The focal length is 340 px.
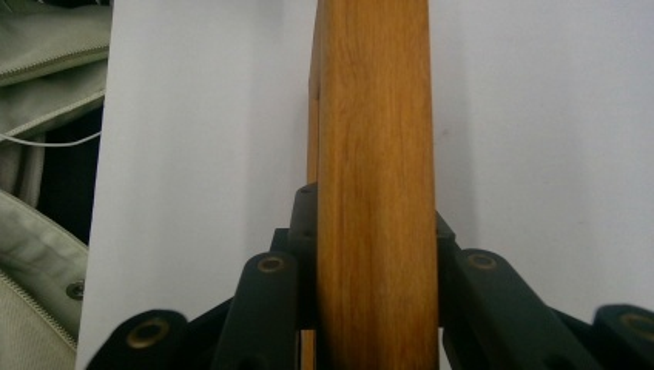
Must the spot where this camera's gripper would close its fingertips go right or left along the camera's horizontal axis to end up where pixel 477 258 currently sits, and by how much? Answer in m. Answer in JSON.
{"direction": "right", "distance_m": 0.026}

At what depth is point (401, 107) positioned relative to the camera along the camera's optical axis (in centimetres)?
7.2

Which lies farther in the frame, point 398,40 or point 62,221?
point 62,221

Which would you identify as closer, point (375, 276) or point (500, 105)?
point (375, 276)

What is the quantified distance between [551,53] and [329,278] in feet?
0.620

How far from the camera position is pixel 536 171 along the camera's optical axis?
0.174 meters

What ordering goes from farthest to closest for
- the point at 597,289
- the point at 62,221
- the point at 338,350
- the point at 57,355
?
the point at 62,221 → the point at 57,355 → the point at 597,289 → the point at 338,350

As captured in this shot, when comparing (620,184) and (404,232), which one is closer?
(404,232)

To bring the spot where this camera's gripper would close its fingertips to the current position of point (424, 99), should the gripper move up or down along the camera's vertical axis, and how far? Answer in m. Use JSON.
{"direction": "up", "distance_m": 0.025}

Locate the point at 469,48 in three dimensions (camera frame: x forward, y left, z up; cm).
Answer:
(18.7, -8.0, 7.6)

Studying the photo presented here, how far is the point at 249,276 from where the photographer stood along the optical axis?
0.070 meters

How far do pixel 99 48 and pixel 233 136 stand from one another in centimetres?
18.5

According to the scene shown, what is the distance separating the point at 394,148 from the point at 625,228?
0.544ft

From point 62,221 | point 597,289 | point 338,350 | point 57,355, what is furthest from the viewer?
point 62,221

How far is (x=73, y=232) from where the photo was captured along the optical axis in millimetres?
259

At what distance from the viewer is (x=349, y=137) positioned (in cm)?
7.1

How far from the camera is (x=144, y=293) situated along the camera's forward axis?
0.189 meters

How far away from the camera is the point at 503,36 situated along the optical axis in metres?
0.185

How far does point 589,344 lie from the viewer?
6.0cm

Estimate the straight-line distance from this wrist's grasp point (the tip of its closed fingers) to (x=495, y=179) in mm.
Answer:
103

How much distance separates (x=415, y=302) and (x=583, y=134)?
0.165m

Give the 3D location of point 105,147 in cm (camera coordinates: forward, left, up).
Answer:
(20.4, 13.5, 2.3)

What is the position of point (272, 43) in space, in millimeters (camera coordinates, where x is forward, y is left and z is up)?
(201, 33, 85)

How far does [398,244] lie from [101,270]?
195 mm

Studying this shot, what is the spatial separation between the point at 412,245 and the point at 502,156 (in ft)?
0.439

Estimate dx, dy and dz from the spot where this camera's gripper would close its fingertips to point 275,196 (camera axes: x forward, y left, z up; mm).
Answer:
(76, 37, 0)

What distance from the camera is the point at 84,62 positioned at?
27.9 cm
